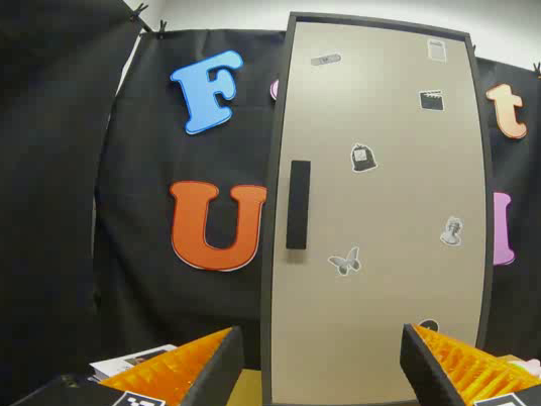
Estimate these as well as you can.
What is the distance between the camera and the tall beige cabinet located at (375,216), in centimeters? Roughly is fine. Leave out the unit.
46
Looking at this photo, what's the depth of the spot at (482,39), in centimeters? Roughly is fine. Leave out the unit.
125
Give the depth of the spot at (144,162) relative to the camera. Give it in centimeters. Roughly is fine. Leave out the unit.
97
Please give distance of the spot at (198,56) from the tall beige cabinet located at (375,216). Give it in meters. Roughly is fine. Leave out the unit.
0.99
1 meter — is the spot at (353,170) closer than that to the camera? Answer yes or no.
yes
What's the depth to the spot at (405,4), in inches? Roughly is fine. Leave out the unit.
55
